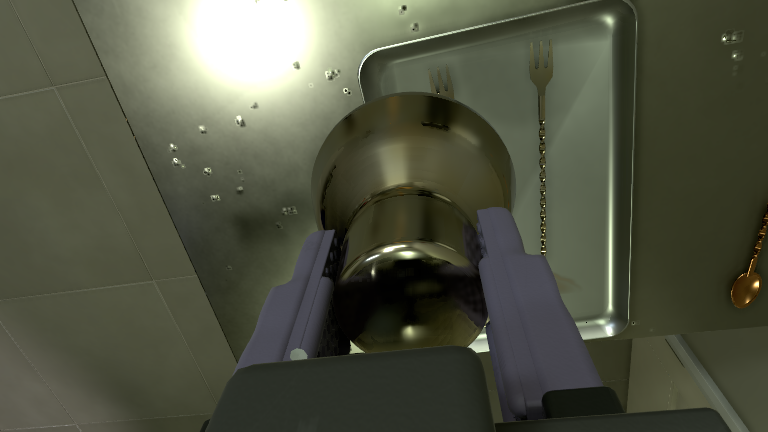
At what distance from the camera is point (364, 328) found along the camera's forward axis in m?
0.131

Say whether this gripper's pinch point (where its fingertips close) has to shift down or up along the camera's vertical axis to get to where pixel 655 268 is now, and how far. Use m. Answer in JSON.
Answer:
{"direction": "down", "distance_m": 0.036}

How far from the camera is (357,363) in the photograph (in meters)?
0.054

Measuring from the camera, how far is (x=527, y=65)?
1.151 feet

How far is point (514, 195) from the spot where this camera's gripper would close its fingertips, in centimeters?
5.5

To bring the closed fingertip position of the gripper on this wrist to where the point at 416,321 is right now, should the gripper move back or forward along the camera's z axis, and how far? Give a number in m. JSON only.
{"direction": "back", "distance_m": 0.029}

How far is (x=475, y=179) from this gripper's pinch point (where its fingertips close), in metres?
0.034

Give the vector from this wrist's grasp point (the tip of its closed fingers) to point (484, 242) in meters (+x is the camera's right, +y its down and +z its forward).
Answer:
(0.019, -0.006, -0.027)

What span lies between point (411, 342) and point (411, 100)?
3.48 inches

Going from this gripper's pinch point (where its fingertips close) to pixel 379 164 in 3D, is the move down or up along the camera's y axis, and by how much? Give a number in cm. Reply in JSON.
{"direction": "up", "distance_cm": 3.0}

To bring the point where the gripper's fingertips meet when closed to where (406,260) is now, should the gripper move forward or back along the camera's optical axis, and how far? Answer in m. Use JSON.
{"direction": "back", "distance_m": 0.036}

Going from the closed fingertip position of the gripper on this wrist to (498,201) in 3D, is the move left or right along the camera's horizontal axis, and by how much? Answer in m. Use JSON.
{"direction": "right", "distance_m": 0.032}

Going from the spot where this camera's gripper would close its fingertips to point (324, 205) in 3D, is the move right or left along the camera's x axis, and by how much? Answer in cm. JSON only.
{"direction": "left", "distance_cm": 3.1}

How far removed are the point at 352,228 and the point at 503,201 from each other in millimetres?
59

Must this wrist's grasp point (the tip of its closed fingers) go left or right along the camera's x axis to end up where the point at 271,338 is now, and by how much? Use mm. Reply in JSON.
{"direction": "left", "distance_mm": 36}

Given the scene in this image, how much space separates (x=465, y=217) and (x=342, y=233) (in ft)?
0.147

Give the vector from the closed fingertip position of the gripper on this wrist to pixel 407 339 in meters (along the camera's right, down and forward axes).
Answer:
(-0.003, 0.022, -0.026)

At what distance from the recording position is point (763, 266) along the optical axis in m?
0.424

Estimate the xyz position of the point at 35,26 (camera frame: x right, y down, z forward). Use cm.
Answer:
(-82.0, -44.6, 109.1)

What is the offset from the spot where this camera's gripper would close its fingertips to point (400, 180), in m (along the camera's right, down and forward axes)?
(-0.004, -0.025, -0.005)
